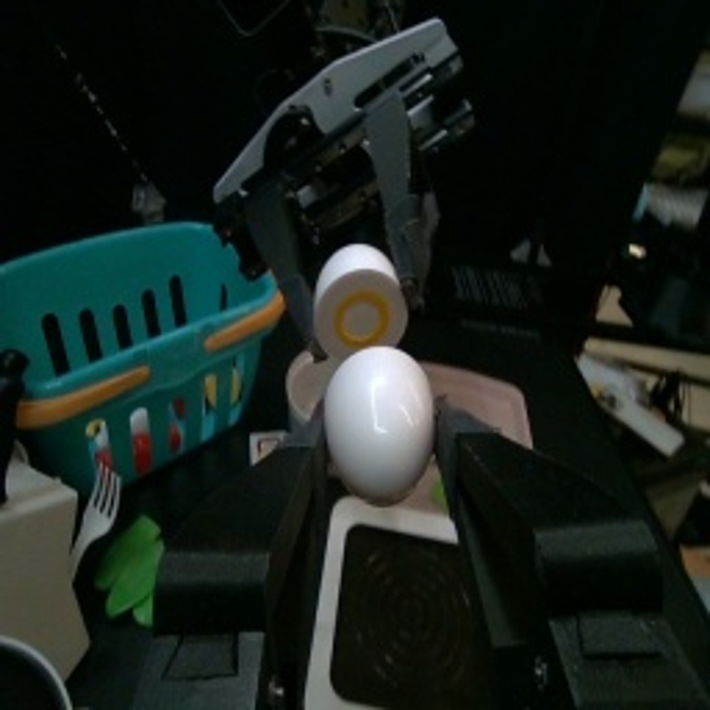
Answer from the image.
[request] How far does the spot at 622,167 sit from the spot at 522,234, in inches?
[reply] approximately 6.8 inches
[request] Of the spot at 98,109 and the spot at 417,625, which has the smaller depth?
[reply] the spot at 417,625
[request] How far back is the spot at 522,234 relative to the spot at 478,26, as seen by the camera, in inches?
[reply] approximately 5.1 inches
